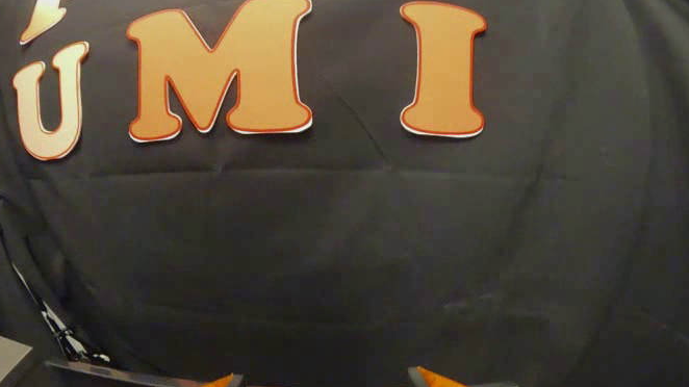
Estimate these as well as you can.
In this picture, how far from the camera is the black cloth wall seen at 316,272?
~71.9 cm
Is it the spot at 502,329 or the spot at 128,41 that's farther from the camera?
The spot at 502,329
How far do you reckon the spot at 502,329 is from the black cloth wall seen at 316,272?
~50.4 cm
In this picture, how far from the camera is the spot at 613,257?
~64.8 cm
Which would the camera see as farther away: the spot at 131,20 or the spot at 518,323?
The spot at 518,323
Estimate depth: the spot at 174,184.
~66.9 cm
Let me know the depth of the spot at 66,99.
~59.2 cm
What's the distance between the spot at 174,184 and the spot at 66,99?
~40.8 cm
